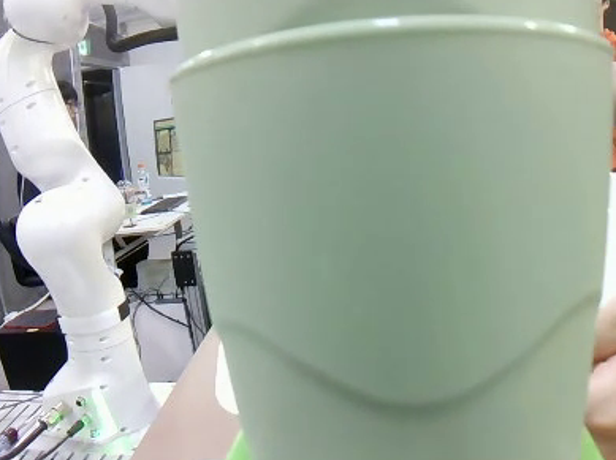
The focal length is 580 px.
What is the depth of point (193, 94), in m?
0.070
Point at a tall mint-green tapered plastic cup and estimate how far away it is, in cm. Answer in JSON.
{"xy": [398, 174], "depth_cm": 6.2}
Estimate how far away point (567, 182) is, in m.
0.069
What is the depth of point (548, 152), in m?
0.066
